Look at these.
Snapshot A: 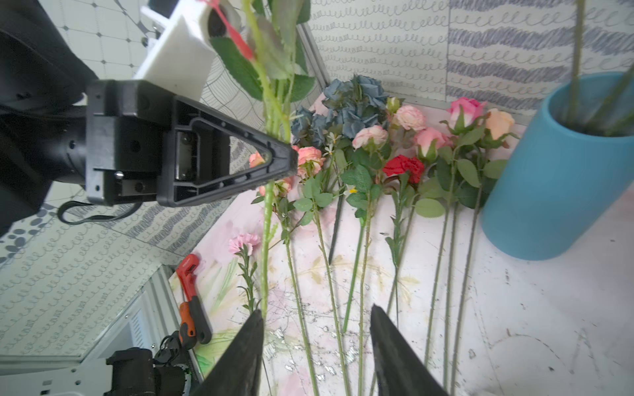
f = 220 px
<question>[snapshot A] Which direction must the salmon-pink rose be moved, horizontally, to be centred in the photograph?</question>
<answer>Left</answer>
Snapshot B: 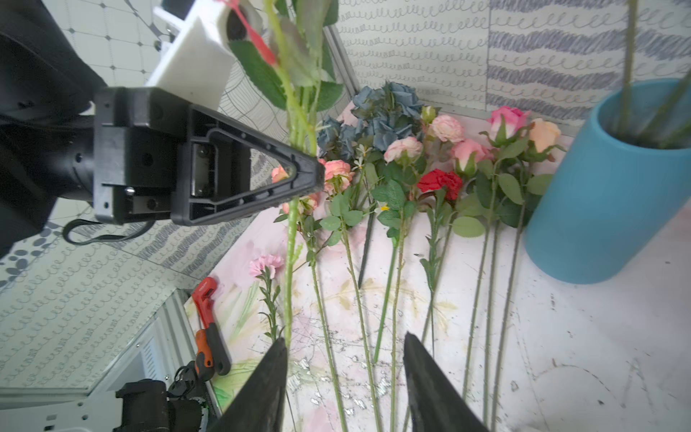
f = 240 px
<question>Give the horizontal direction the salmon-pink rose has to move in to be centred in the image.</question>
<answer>Left</answer>
